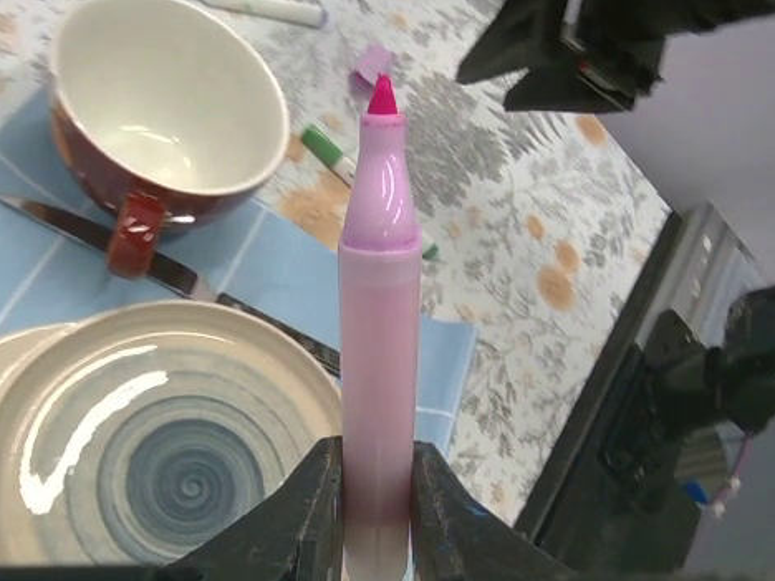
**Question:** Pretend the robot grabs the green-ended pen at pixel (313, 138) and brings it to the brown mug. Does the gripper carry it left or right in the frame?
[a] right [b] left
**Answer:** [b] left

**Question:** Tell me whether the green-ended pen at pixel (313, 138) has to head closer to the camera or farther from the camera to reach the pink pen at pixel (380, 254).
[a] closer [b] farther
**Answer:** [a] closer

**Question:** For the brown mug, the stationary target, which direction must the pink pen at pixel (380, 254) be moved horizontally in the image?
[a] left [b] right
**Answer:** [a] left

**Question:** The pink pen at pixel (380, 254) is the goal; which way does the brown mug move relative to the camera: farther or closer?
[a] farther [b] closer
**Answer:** [b] closer

